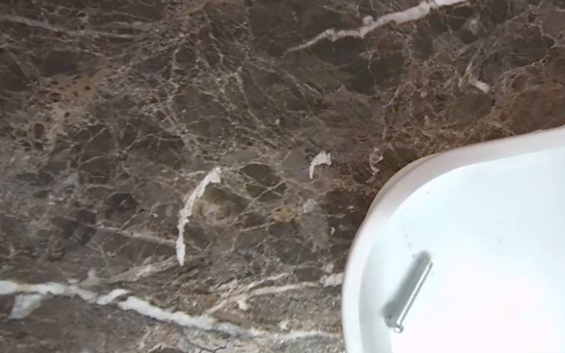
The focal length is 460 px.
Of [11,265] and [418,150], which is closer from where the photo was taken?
[418,150]

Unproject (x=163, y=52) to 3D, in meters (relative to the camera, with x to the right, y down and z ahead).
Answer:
(-0.046, -0.048, 0.209)

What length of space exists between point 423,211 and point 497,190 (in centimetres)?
3.7

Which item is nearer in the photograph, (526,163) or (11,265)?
(526,163)

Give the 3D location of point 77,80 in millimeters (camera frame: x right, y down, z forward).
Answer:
(-77, -37, 213)

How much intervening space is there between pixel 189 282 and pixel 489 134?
0.15 m

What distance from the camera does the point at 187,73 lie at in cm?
20.9

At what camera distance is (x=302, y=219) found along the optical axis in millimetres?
214

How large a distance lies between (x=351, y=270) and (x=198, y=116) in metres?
0.10

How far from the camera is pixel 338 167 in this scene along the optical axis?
0.21 meters

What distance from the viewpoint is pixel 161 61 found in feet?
0.69

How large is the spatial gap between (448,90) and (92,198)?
0.508 ft

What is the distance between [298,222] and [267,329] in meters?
0.05

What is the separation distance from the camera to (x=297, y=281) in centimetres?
21.8

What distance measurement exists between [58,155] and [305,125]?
9.7cm

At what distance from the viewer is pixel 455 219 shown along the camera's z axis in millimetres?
206

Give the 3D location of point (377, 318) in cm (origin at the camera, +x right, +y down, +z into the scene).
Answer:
(4.5, 6.1, 21.5)

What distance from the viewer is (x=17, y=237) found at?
22.4cm

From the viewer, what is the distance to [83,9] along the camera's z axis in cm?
20.9

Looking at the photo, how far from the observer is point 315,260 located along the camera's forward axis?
216mm
